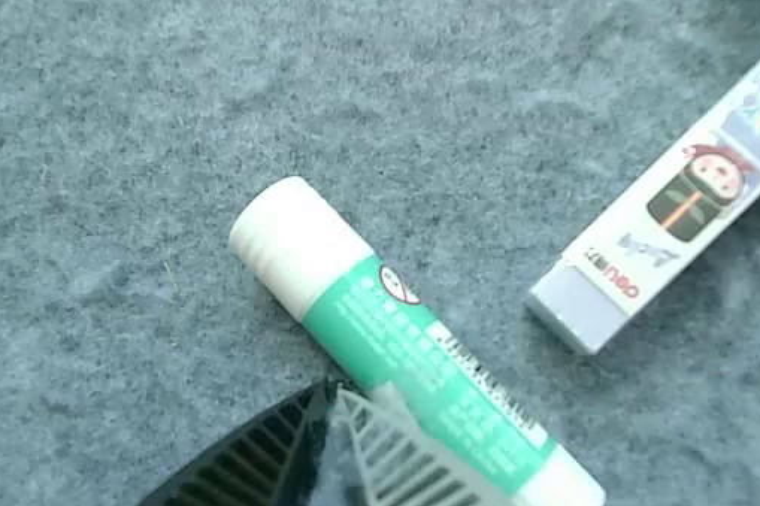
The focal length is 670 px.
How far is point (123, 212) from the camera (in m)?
0.146
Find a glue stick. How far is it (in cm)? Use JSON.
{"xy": [327, 276], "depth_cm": 12.2}
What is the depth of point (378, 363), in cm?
11.9
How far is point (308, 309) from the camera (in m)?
0.122
